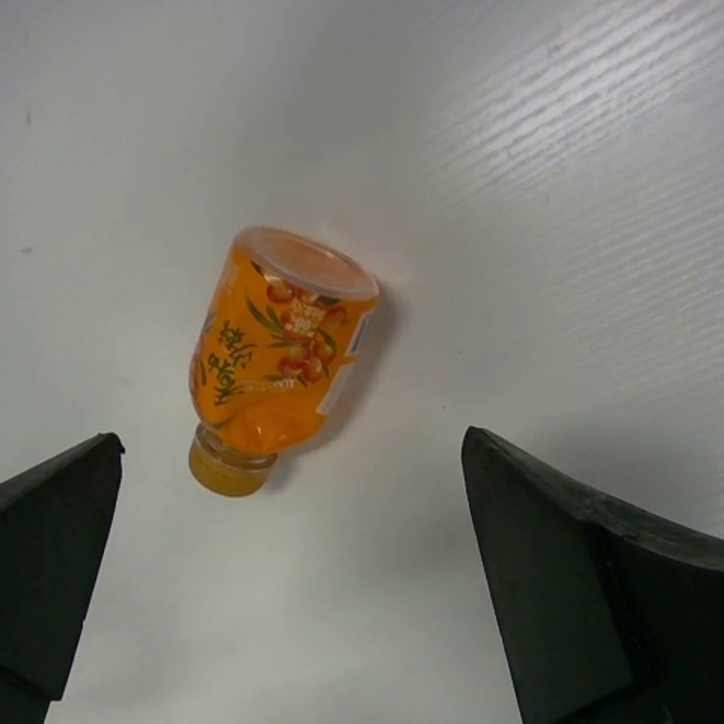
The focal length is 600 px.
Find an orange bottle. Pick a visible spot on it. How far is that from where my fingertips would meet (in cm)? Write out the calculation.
Where the fingertips would meet: at (291, 443), depth ~ 14.9 cm
Orange bottle: at (294, 302), depth ~ 21.9 cm
Ahead = object depth - fingertip depth = 21.9 - 14.9 = 7.0 cm
Right of the fingertips ~ -0.1 cm
Down from the fingertips ~ -4.3 cm
Distance = sqrt(ahead**2 + right**2 + down**2) = sqrt(7.0**2 + (-0.1)**2 + (-4.3)**2) = 8.2 cm
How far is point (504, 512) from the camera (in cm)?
11.7
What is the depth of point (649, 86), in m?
0.203
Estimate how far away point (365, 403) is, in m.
0.274
